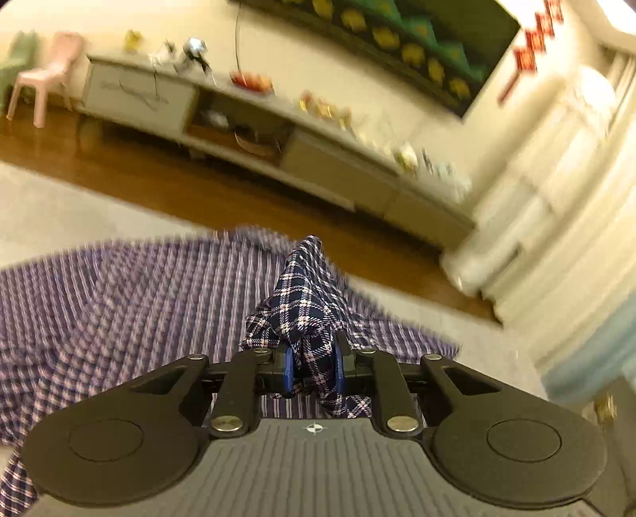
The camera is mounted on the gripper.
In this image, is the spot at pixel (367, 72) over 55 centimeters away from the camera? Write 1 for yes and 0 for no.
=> 1
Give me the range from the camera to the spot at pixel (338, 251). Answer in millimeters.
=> Around 1456 millimeters.
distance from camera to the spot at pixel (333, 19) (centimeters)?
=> Around 109.7 centimeters.
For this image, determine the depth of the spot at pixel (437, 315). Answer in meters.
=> Around 0.575 meters.
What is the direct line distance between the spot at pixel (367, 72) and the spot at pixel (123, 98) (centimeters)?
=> Around 131.6 centimeters.
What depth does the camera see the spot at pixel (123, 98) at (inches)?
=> Around 43.5 inches.
